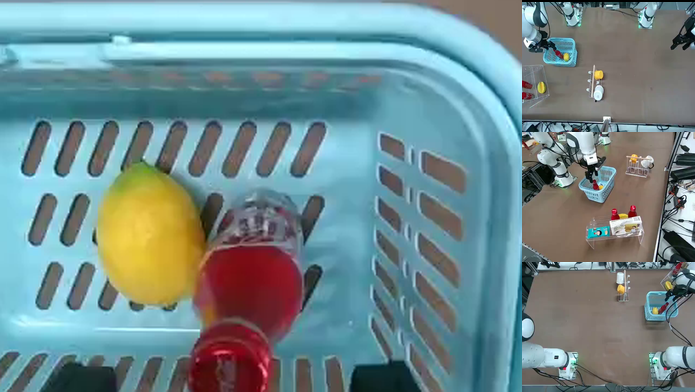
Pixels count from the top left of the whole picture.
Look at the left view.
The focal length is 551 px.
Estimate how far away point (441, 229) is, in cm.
23.1
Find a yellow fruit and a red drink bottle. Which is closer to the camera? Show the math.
Yellow fruit: at (151, 234), depth: about 30.7 cm
Red drink bottle: at (238, 289), depth: about 22.4 cm
Depths: 22.4 < 30.7
Closer to the camera: red drink bottle
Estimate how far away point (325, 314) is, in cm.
37.1
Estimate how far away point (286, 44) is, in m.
0.167
